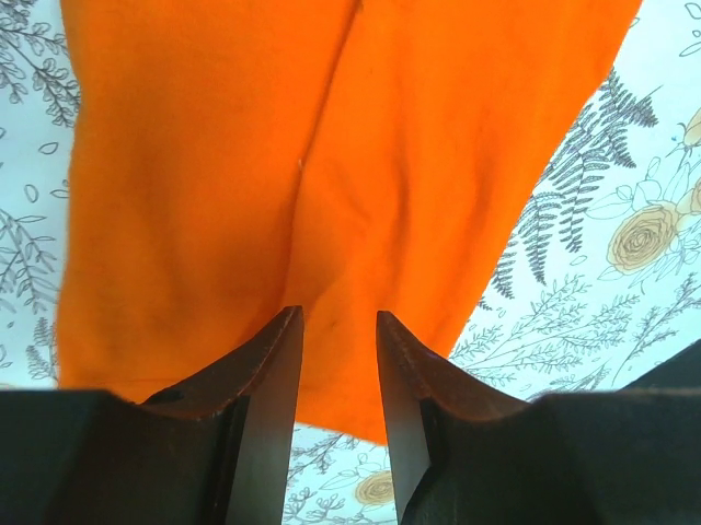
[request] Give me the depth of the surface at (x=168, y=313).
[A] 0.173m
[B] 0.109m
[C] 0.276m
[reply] [A] 0.173m
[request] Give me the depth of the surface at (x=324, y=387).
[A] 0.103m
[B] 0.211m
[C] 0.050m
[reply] [B] 0.211m
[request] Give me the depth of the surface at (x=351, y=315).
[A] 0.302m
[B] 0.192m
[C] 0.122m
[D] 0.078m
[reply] [B] 0.192m
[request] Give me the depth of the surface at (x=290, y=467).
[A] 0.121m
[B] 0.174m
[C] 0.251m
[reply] [C] 0.251m
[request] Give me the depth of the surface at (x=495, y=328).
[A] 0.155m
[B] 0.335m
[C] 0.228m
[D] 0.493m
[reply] [C] 0.228m
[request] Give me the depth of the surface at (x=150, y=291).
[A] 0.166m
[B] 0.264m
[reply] [A] 0.166m
